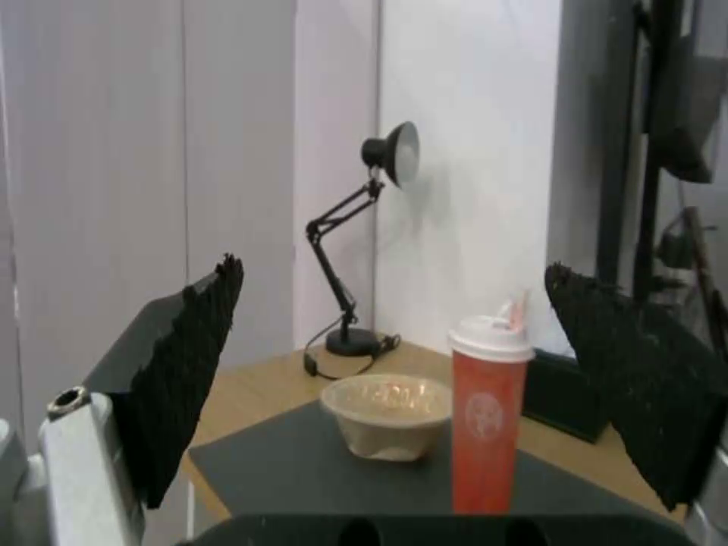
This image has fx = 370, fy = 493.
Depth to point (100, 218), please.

Close to 1.00 meters.

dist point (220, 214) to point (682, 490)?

They're about 1.30 meters apart.

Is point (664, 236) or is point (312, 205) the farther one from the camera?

Point (664, 236) is deeper.

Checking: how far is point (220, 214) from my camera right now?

Roughly 1.24 meters from the viewpoint.

